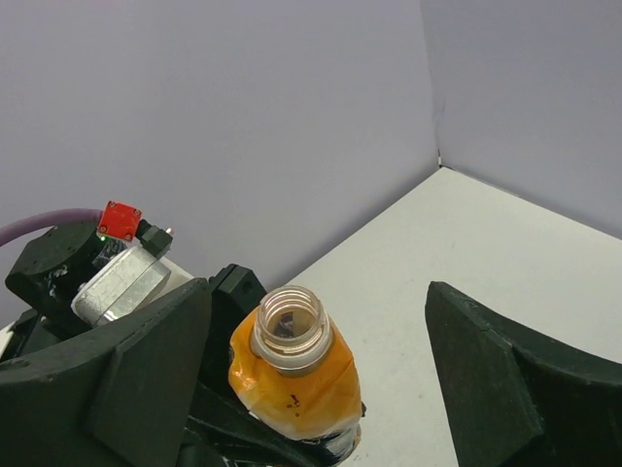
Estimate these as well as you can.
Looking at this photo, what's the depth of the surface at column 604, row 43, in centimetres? 57.4
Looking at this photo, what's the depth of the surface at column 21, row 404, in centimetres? 5.7
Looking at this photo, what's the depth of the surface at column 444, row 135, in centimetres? 96.1
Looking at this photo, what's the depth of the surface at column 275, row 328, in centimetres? 17.7
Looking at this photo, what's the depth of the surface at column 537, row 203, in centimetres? 84.9
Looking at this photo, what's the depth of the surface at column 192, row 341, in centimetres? 12.8
